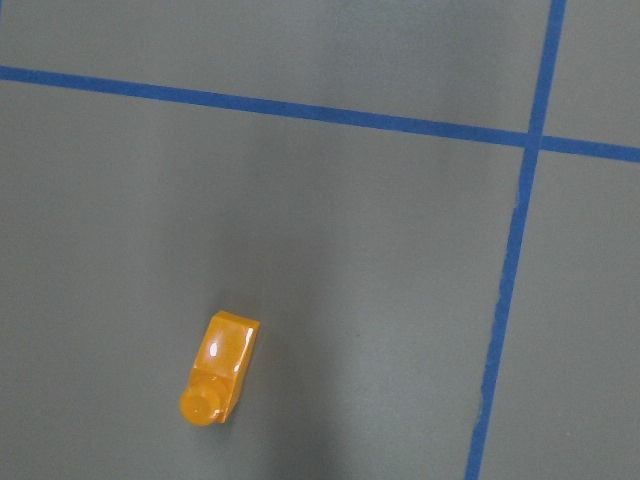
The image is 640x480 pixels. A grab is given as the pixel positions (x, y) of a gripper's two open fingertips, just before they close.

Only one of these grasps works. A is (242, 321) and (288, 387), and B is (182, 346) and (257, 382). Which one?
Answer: B

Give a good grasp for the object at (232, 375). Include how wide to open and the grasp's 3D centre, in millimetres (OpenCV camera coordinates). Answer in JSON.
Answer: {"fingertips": [[184, 352], [258, 375]], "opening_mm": 54, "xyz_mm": [-69, 87, 319]}

